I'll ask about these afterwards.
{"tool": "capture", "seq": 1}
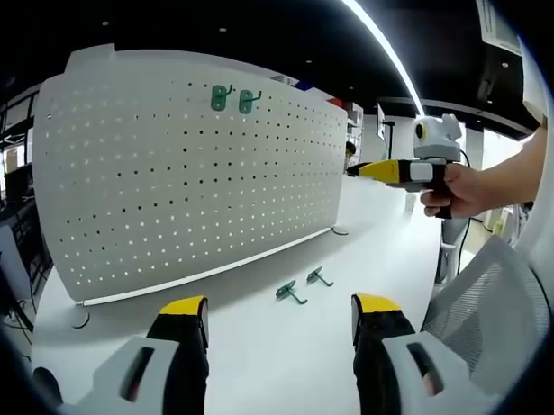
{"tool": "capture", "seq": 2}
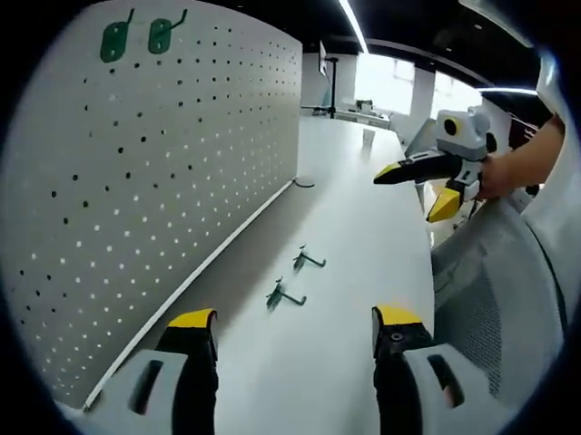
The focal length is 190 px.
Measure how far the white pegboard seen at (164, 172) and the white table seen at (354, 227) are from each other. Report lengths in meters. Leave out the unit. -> 0.328
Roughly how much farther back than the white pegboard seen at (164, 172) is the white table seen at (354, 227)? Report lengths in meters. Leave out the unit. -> 0.196
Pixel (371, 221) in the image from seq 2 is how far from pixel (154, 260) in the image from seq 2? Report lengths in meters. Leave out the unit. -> 0.385
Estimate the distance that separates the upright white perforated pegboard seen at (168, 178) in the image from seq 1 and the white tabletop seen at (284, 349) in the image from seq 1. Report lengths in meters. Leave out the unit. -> 0.287
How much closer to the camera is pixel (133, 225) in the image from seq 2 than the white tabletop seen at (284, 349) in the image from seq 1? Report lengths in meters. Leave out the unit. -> 0.052
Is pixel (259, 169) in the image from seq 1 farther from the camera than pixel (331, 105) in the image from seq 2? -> no
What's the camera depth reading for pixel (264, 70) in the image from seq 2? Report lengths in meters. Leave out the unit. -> 0.241
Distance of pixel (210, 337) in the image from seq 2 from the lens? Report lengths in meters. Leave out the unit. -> 0.075
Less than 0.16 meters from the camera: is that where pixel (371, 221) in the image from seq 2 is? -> no
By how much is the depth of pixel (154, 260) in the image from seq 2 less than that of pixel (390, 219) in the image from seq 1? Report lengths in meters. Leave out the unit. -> 0.534
